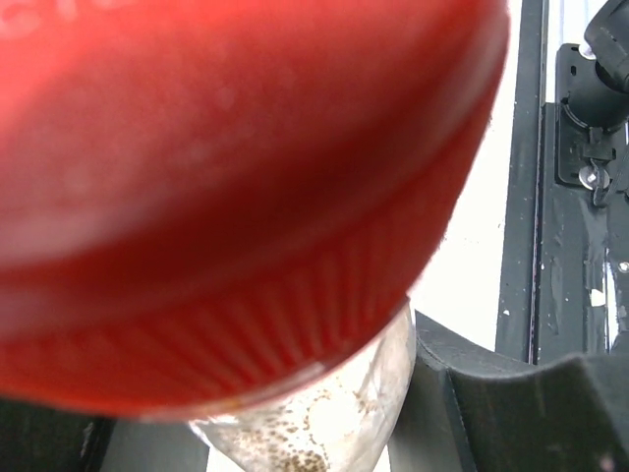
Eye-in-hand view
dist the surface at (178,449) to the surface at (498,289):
35.4 centimeters.
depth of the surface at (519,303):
37.4 centimeters.
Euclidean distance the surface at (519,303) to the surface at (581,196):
14.1 centimeters.
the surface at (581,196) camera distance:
40.5 centimeters.
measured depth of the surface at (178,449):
8.9 centimeters.
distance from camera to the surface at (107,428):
6.1 centimeters.
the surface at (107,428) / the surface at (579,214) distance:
46.0 centimeters.
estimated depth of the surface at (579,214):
39.8 centimeters.
